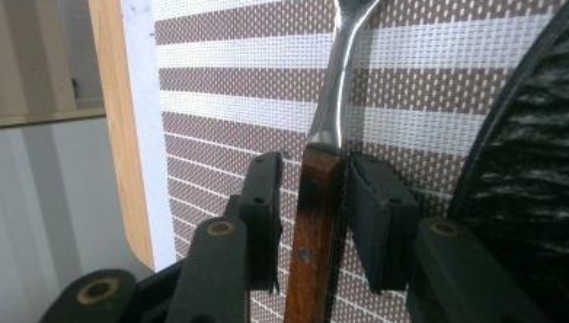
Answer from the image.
Q1. Could you estimate how much farther the fork at [338, 80] is from the camera than the black plate at [542, 133] (centimetres)? A rough figure will do.
A1. The fork at [338, 80] sits 4 centimetres further back.

Q2. In this image, which is closer: the spot at pixel [339, 48] or the spot at pixel [99, 157]?
A2. the spot at pixel [339, 48]

Q3. Find the distance between the spot at pixel [122, 169] and the camera. Report lengths in centimetres. A rough figure will do.
A3. About 27 centimetres.

Q4. Could you estimate how far the spot at pixel [61, 137] is from the camera (centimetres)? A rough figure will do.
A4. 102 centimetres, roughly.

Q5. How far off is the fork at [338, 80] from the spot at pixel [99, 157] (centimetres)? A rough figure will do.
A5. ~122 centimetres

Q6. Which of the spot at pixel [283, 82] or the spot at pixel [412, 102] is the shorter distance from the camera?
A6. The spot at pixel [412, 102], by the look of it.

Q7. How far does the spot at pixel [370, 109] lie from the point of view of this shot (centimetres)? A rough figure will do.
A7. Roughly 10 centimetres.

